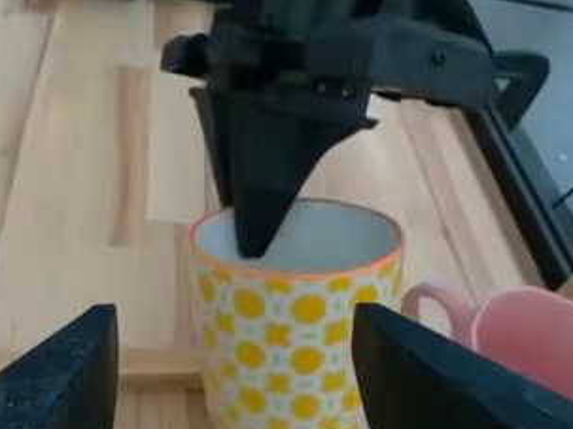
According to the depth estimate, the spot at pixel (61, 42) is 51.7cm from the camera.
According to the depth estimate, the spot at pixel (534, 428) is 6.8cm from the camera.
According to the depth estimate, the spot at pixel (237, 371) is 24.8cm from the camera.
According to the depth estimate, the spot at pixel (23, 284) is 34.8cm from the camera.
